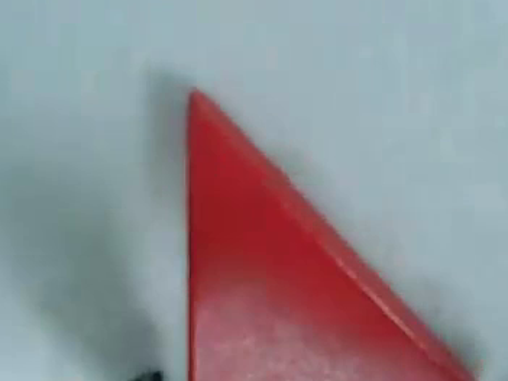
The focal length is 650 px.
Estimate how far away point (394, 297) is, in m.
0.098
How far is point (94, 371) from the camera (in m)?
0.112
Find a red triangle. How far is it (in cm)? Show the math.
Location: (298, 367)
Edges: (189, 336), (435, 335)
Apparent size = sqrt((435 - 189)^2 + (336 - 335)^2) = 246 px
Actual size ≈ 3.8 cm
Depth = focal length * actual size / apparent size = 650 * 3.8 / 246 = 10.0 cm
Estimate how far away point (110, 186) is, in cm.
9.4
